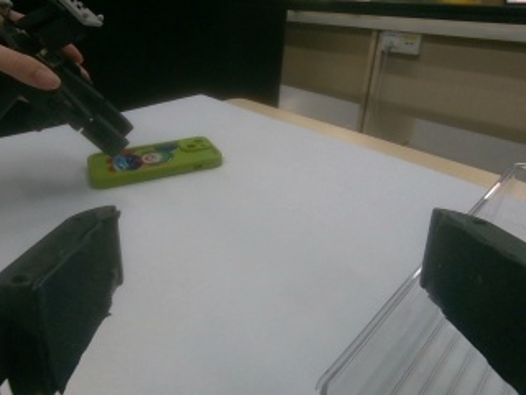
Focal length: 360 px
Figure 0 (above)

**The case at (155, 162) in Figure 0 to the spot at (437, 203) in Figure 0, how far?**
Close to 30.0 centimeters.

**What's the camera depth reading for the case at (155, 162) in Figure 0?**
That's 39.8 centimeters.

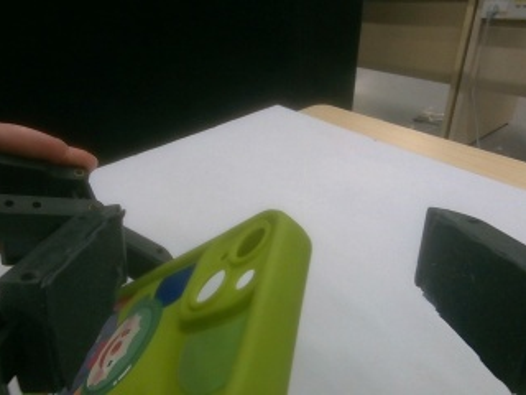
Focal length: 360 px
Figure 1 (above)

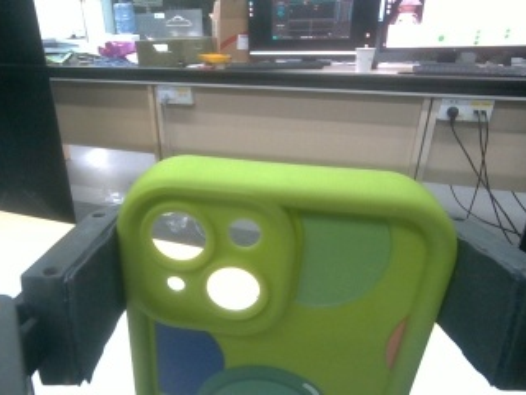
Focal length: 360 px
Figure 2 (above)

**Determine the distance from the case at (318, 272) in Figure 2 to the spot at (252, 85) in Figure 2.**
Somewhere around 104.8 centimeters.

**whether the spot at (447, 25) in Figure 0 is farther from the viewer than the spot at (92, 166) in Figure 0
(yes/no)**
yes

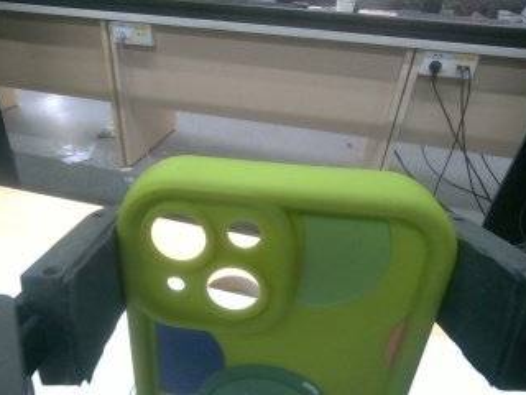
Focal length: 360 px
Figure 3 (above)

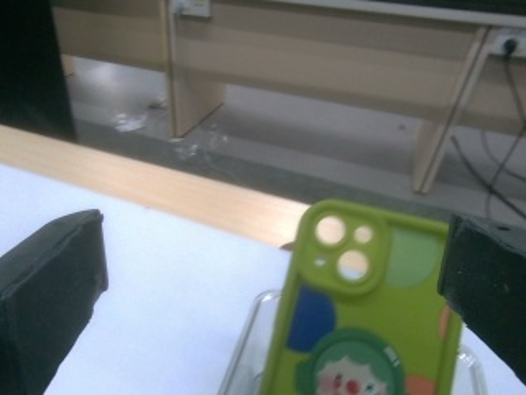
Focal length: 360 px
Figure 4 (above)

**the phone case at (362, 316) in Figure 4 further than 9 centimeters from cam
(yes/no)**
yes

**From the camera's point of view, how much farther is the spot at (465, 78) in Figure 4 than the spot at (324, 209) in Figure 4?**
Approximately 110.6 centimeters.

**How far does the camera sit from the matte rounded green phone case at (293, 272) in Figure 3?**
It's 8.2 centimeters away.

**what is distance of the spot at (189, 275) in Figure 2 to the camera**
It's about 8.4 centimeters away.

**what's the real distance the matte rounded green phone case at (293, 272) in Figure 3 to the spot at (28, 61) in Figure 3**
approx 193.3 centimeters

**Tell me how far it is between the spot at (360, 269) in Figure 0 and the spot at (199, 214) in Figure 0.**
Somewhere around 15.0 centimeters.

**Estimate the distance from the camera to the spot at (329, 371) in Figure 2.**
It's 9.2 centimeters away.

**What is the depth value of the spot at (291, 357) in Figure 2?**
About 9.1 centimeters from the camera.

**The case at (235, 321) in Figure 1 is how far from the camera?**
Roughly 8.9 centimeters from the viewpoint.

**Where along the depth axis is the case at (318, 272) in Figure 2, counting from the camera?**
Approximately 8.3 centimeters.

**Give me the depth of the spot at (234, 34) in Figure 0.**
131.5 centimeters, roughly.

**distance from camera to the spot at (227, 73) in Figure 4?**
Approximately 157.6 centimeters.

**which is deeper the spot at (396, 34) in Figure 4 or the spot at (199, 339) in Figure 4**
The spot at (396, 34) in Figure 4.

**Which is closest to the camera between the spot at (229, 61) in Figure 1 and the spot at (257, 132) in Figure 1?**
The spot at (257, 132) in Figure 1 is in front.

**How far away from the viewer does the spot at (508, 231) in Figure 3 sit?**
About 116.4 centimeters.

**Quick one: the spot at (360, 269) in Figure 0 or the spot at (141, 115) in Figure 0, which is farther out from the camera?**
The spot at (141, 115) in Figure 0 sits farther back.

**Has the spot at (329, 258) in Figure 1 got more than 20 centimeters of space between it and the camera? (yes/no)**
yes

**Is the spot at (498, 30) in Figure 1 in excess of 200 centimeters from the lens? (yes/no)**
no

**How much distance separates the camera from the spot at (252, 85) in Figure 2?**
It's roughly 106.9 centimeters from the lens.

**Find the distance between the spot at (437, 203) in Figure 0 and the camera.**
36.6 centimeters or so.

